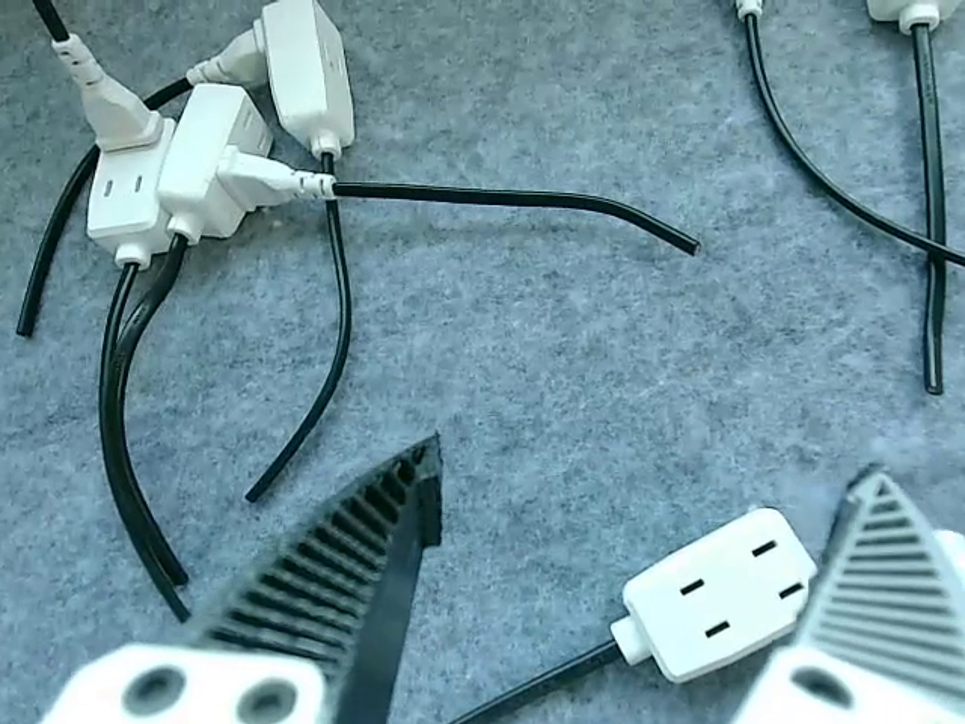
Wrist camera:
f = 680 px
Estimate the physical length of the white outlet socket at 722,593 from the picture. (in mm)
56 mm

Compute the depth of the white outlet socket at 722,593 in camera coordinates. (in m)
0.18 m

